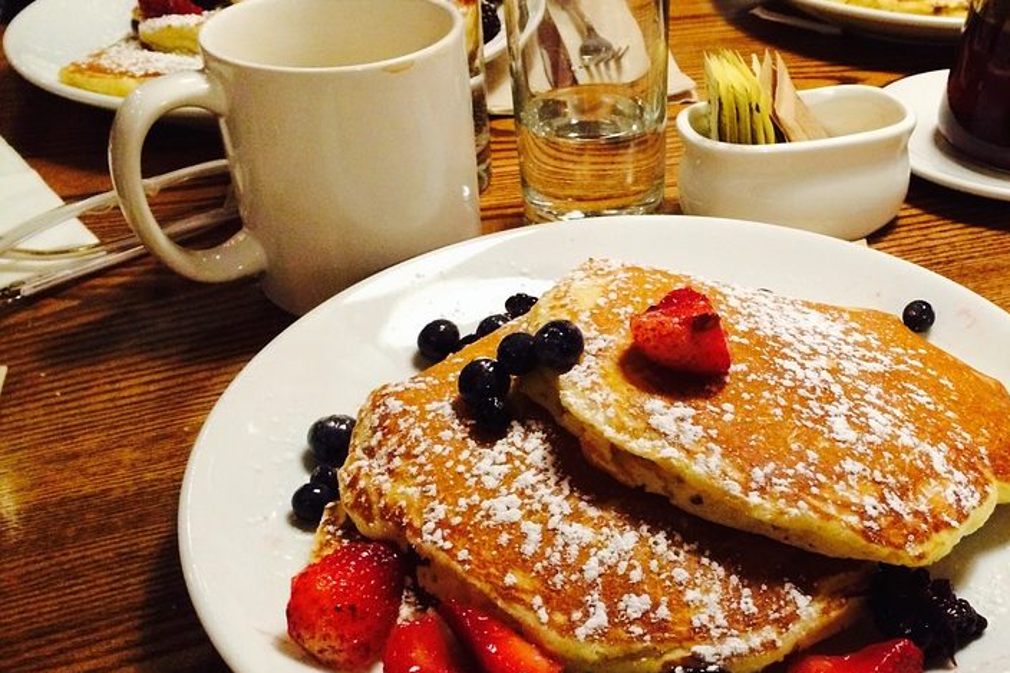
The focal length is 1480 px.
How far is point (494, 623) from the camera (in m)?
0.380
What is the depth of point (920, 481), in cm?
40.7
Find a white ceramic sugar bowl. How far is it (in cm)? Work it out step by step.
Position in the image: (805, 168)
Edges: (679, 182), (905, 154)
Span in pixels = sqrt((905 - 679)^2 + (182 - 154)^2) = 228 px
Real span: about 8.9 cm
Depth = focal length * real span / span in pixels = 1480 * 8.9 / 228 = 57.8 cm
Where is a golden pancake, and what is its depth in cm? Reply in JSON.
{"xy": [796, 421], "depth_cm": 41.3}
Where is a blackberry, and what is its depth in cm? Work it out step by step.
Position in the image: (924, 613)
Edges: (874, 583), (974, 639)
Span in pixels = sqrt((974 - 874)^2 + (639 - 583)^2) = 115 px
Real span: about 3.0 cm
Depth = focal length * real span / span in pixels = 1480 * 3.0 / 115 = 38.6 cm
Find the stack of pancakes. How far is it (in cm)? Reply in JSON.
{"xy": [690, 479], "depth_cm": 39.1}
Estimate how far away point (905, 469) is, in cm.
40.9
